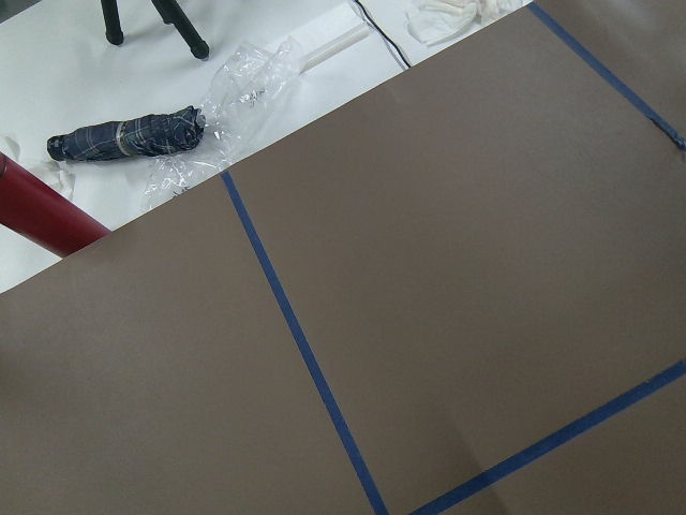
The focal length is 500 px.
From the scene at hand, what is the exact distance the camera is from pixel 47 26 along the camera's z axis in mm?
914

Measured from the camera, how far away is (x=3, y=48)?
0.917 m

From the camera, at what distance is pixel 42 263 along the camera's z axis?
0.694 m

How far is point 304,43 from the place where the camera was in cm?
75.7

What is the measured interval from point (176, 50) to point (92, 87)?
0.502 ft

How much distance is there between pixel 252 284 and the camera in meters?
0.503

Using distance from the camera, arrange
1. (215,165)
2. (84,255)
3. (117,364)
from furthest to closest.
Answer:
(215,165), (84,255), (117,364)

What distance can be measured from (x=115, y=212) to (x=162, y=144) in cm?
12.0

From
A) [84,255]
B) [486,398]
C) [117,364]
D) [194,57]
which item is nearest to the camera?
[486,398]

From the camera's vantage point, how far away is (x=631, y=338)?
41.0 cm

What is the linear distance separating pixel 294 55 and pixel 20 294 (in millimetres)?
478

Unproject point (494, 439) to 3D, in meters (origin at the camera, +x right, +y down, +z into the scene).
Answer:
(0.122, 0.144, 0.402)

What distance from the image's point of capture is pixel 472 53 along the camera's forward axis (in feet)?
1.837

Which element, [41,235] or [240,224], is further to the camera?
[41,235]

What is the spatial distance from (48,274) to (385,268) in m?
0.381

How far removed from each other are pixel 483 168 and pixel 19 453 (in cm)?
53.5

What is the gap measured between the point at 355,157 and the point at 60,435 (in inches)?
15.95

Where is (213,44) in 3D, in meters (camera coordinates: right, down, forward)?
(-0.207, -0.345, 0.796)

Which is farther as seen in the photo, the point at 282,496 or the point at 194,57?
the point at 194,57

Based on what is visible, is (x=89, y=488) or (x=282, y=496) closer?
(x=282, y=496)

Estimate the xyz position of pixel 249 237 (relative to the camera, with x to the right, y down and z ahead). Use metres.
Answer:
(-0.099, -0.024, 0.526)

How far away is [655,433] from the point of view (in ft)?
1.246

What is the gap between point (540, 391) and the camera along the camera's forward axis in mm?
409
